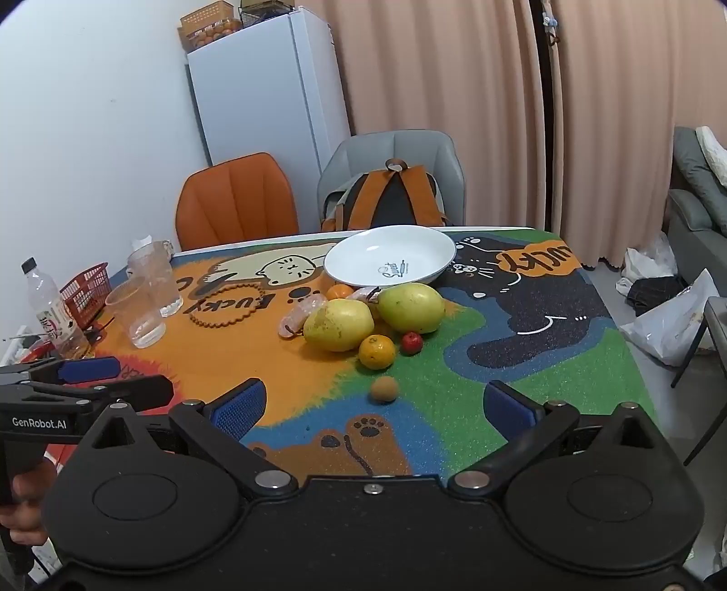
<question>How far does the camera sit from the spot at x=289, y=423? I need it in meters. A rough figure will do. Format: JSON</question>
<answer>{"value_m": 0.33}</answer>
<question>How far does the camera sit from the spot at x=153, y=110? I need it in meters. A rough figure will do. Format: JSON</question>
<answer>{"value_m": 0.91}</answer>
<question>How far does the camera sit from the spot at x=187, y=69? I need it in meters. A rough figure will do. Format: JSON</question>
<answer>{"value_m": 1.03}</answer>
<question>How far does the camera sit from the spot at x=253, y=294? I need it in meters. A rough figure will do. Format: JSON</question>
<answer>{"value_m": 0.56}</answer>
